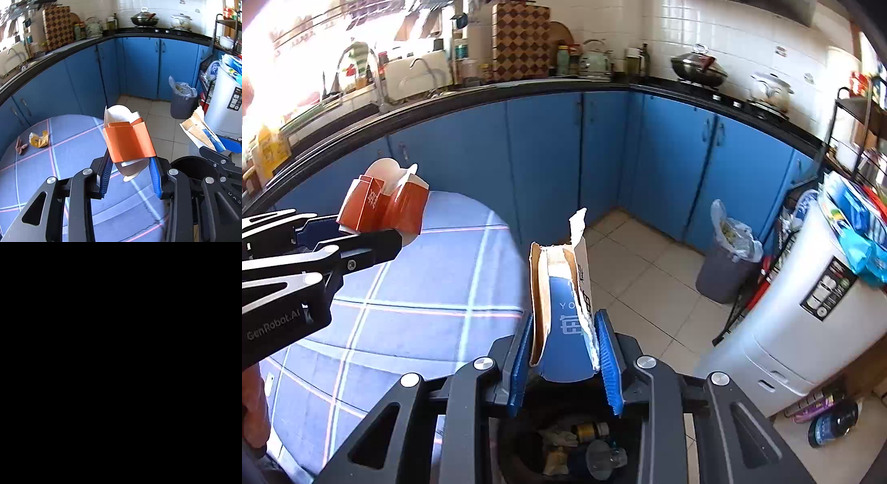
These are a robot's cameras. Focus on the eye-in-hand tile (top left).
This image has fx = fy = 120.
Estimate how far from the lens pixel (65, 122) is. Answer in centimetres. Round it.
40
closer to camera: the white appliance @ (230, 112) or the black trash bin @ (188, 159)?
black trash bin
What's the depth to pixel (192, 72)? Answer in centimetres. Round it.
101
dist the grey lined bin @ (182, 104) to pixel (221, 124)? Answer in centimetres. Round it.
53
